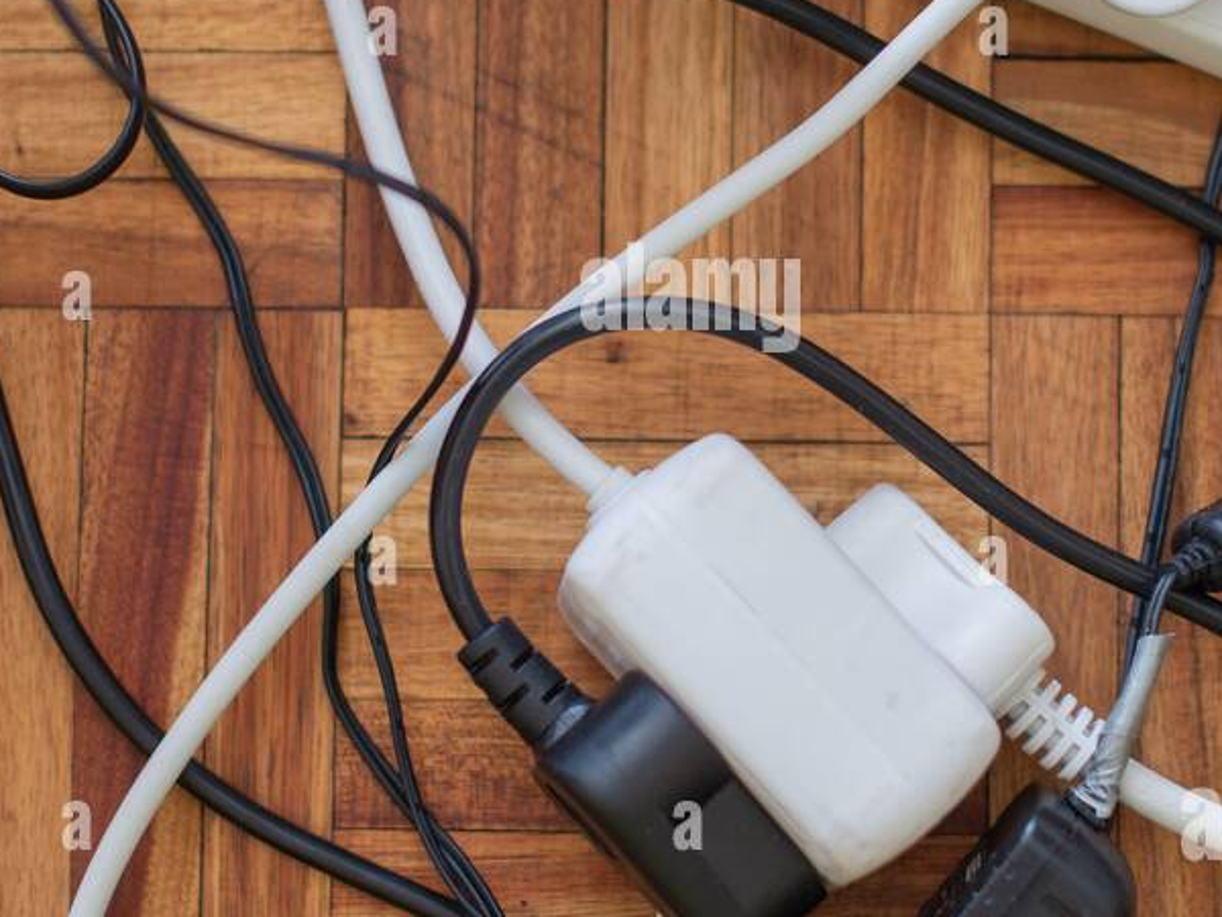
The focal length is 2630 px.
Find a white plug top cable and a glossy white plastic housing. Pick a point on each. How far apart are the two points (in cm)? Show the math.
White plug top cable: at (400, 481), depth ≈ 48.5 cm
Glossy white plastic housing: at (779, 653), depth ≈ 46.0 cm
Offset in the image plane ≈ 7.5 cm
Depth offset = 48.5 - 46.0 = 2.5 cm
Straight-line distance = sqrt(offset in the image plane^2 + depth offset^2) = sqrt(7.5^2 + 2.5^2) = 7.9 cm
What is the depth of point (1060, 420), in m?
0.52
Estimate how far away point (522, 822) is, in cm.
51.0
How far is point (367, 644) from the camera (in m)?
0.51
